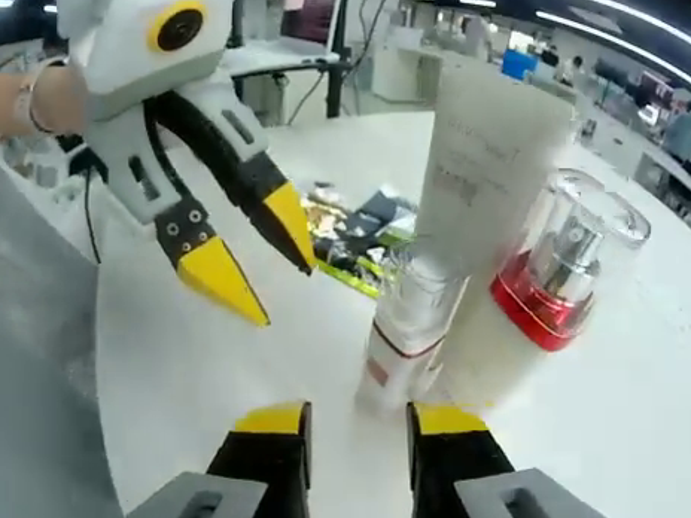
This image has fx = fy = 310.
depth reading for the surface at [361, 262]: 0.289 meters
which nearer the surface at [340, 420] vs the surface at [596, 76]: The surface at [340, 420]
measured depth of the surface at [142, 477]: 0.134 meters
depth reading for the surface at [188, 307]: 0.241 meters
deeper of the surface at [505, 127] and the surface at [423, 308]: The surface at [423, 308]
